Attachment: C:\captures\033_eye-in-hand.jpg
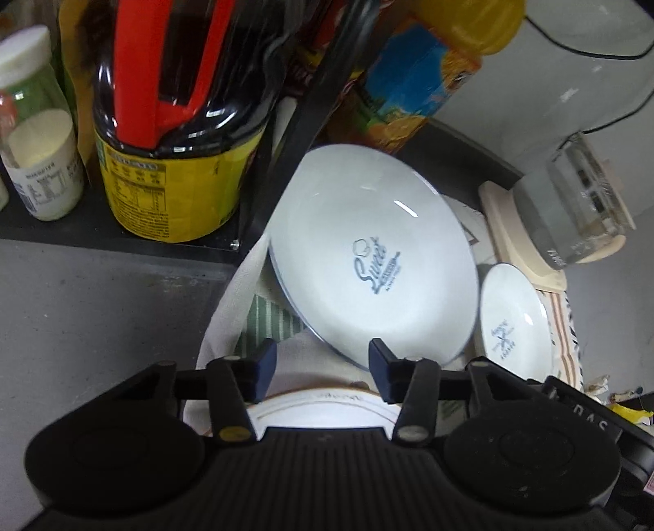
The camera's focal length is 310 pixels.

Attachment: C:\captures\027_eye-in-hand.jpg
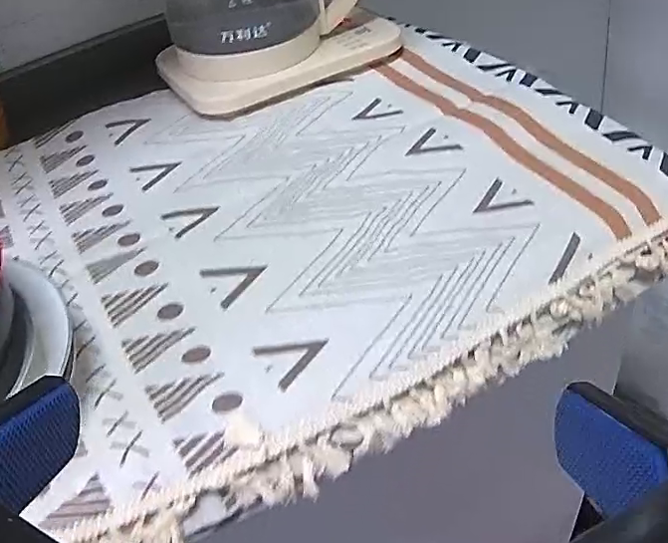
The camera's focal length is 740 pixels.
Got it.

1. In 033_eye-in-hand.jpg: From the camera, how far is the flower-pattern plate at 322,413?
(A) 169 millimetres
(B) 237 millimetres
(A) 169 millimetres
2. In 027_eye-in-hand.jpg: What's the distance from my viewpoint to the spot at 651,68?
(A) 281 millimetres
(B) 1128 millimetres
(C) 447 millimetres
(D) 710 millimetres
(B) 1128 millimetres
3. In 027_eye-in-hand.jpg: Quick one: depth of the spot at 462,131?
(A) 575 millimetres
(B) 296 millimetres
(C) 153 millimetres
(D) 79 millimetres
(A) 575 millimetres
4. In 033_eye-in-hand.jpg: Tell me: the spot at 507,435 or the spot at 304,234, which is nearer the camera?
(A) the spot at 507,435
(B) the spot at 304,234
(A) the spot at 507,435
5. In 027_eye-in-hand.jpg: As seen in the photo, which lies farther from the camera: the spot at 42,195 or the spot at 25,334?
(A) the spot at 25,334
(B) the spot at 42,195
(B) the spot at 42,195
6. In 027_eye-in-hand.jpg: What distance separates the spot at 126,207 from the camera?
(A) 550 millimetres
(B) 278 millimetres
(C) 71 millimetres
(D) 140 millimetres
(A) 550 millimetres
